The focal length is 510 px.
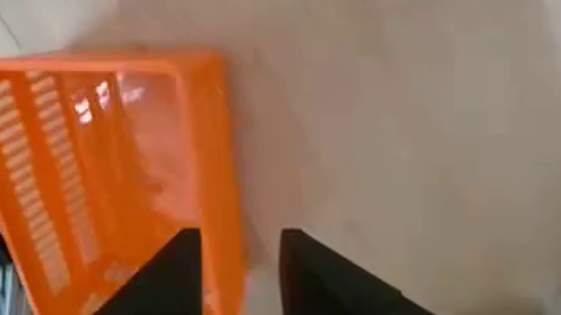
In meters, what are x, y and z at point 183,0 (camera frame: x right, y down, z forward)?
(-0.041, -0.066, 0.212)

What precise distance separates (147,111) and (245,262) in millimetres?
90

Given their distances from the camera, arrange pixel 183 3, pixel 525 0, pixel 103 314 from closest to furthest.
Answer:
pixel 103 314 → pixel 525 0 → pixel 183 3

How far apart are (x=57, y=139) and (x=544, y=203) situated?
209 millimetres

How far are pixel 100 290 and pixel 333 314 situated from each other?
0.216m

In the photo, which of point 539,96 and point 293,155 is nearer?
point 539,96

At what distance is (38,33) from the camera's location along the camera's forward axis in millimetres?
247

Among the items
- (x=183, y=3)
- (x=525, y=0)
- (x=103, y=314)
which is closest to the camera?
(x=103, y=314)

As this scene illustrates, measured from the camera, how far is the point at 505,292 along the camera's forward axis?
226 millimetres

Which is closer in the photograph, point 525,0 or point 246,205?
point 525,0

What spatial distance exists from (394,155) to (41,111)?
0.522ft

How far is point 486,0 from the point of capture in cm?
17.9

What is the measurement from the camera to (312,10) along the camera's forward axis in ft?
0.648

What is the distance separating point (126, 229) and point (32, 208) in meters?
0.058

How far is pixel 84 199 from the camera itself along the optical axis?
0.255 metres

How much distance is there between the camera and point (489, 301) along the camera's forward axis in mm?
231

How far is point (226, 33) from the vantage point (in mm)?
213

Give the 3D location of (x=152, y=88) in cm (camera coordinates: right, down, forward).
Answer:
(-6.0, -3.2, 23.1)

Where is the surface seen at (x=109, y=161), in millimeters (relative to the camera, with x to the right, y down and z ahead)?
(-88, 2, 253)

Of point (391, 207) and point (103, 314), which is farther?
point (391, 207)

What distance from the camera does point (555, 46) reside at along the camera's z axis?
17.9 cm

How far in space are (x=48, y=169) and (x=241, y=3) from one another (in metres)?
0.119

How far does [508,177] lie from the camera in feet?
0.668
